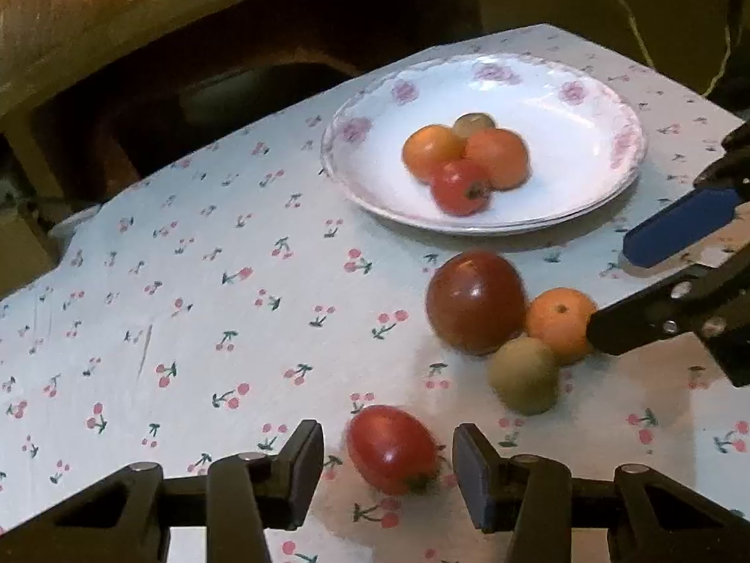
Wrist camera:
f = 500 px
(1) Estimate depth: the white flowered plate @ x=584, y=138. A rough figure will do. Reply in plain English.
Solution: About 270 millimetres.
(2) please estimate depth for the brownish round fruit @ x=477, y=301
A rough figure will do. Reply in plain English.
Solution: I'd say 186 millimetres.
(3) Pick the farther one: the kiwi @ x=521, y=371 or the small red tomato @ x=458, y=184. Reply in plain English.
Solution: The small red tomato lies farther out.
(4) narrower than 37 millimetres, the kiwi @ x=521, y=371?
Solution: Yes
